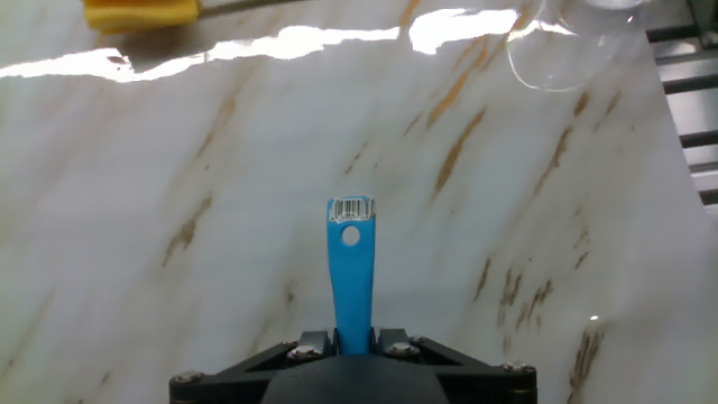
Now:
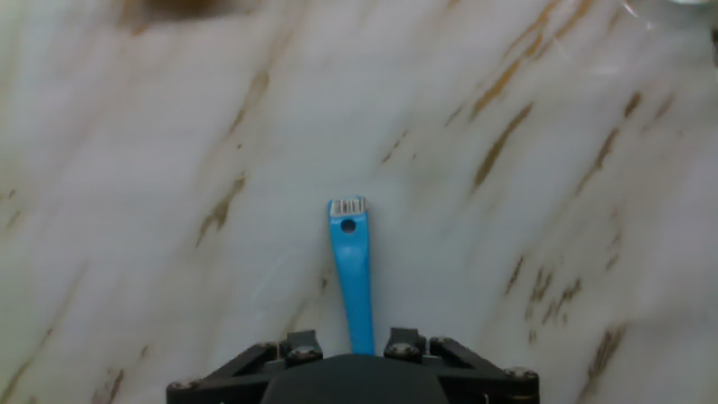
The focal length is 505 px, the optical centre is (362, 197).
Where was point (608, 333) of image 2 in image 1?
[586, 336]
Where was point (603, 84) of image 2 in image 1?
[550, 89]
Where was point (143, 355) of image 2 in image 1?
[107, 381]
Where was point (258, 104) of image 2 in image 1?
[224, 128]
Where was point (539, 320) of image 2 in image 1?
[512, 325]
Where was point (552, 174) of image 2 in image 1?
[511, 175]
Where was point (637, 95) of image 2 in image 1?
[585, 95]
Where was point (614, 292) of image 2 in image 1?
[588, 289]
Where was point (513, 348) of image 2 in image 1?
[489, 354]
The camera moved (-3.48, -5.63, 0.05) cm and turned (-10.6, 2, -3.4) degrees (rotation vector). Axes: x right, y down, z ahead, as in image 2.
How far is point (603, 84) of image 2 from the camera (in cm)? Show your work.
In image 1: (550, 89)
Lens distortion: small
Corrected for the turn = (550, 89) rotated by (10.6, -2, 3.4) degrees = (549, 0)
Shift in y = 0 - 84 = -84 px
Pixels from centre = 0 - 197 = -197 px
Depth = (focal length * move down - pixels from centre * move ahead) / shift = (505 * (-5.63) - (-197) * 0.05) / (-84) = (-2843.15 - (-9.85)) / (-84) = -2833.3 / (-84) = 33.7 cm
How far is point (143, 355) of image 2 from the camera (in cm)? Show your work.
In image 1: (107, 381)
Lens distortion: small
Corrected for the turn = (107, 381) rotated by (10.6, -2, 3.4) degrees = (89, 268)
Shift in y = 268 - 355 = -87 px
Pixels from centre = 268 - 197 = 71 px
Depth = (focal length * move down - pixels from centre * move ahead) / shift = (505 * (-5.63) - 71 * 0.05) / (-87) = (-2843.15 - 3.55) / (-87) = -2846.7 / (-87) = 32.7 cm
